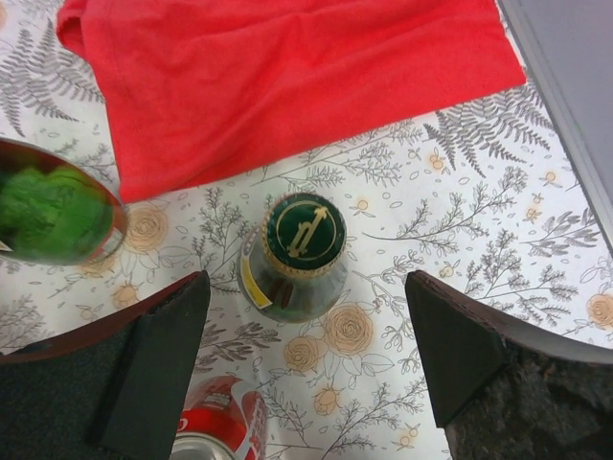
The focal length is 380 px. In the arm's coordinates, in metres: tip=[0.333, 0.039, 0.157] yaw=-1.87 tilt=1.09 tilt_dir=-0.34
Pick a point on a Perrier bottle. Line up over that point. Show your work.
Perrier bottle: at (292, 264)
Where the gripper would land: (308, 281)
Error right in the image ≈ -0.007 m
Error up in the image ≈ 0.002 m
Image right, in the arm's axes = (cos(yaw), sin(yaw)) = (cos(-1.87), sin(-1.87)) = (-0.295, -0.956)
Image up, in the arm's axes = (-sin(yaw), cos(yaw)) = (0.956, -0.295)
Move = error right × image right + error up × image up = -0.007 × (-0.295, -0.956) + 0.002 × (0.956, -0.295) = (0.004, 0.006) m
Target = tip + move = (0.333, 0.039) + (0.004, 0.006) = (0.337, 0.045) m
Length of the move = √(0.004² + 0.006²) = 0.007 m
Lined up to begin with (within 0.02 m)? 0.007 < 0.02, so yes
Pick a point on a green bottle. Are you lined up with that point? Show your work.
Green bottle: at (60, 218)
Where the gripper would land: (308, 281)
Error right in the image ≈ -0.135 m
Error up in the image ≈ 0.040 m
Image right, in the arm's axes = (cos(yaw), sin(yaw)) = (cos(-1.87), sin(-1.87)) = (-0.295, -0.956)
Image up, in the arm's axes = (-sin(yaw), cos(yaw)) = (0.956, -0.295)
Move = error right × image right + error up × image up = -0.135 × (-0.295, -0.956) + 0.040 × (0.956, -0.295) = (0.078, 0.117) m
Target = tip + move = (0.333, 0.039) + (0.078, 0.117) = (0.411, 0.156) m
Length of the move = √(0.078² + 0.117²) = 0.141 m
Lined up (within 0.02 m)? 0.141 ≥ 0.02, so no
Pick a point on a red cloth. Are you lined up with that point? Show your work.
Red cloth: at (217, 88)
Where the gripper would land: (308, 281)
Error right in the image ≈ -0.066 m
Error up in the image ≈ 0.170 m
Image right, in the arm's axes = (cos(yaw), sin(yaw)) = (cos(-1.87), sin(-1.87)) = (-0.295, -0.956)
Image up, in the arm's axes = (-sin(yaw), cos(yaw)) = (0.956, -0.295)
Move = error right × image right + error up × image up = -0.066 × (-0.295, -0.956) + 0.170 × (0.956, -0.295) = (0.182, 0.013) m
Target = tip + move = (0.333, 0.039) + (0.182, 0.013) = (0.515, 0.052) m
Length of the move = √(0.182² + 0.013²) = 0.182 m
Lined up (within 0.02 m)? 0.182 ≥ 0.02, so no
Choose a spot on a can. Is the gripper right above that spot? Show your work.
Can: at (222, 424)
Where the gripper would land: (308, 281)
Error right in the image ≈ -0.039 m
Error up in the image ≈ -0.064 m
Image right, in the arm's axes = (cos(yaw), sin(yaw)) = (cos(-1.87), sin(-1.87)) = (-0.295, -0.956)
Image up, in the arm's axes = (-sin(yaw), cos(yaw)) = (0.956, -0.295)
Move = error right × image right + error up × image up = -0.039 × (-0.295, -0.956) + (-0.064) × (0.956, -0.295) = (-0.050, 0.056) m
Target = tip + move = (0.333, 0.039) + (-0.050, 0.056) = (0.283, 0.095) m
Length of the move = √((-0.050)² + 0.056²) = 0.075 m
Lined up (within 0.02 m)? 0.075 ≥ 0.02, so no
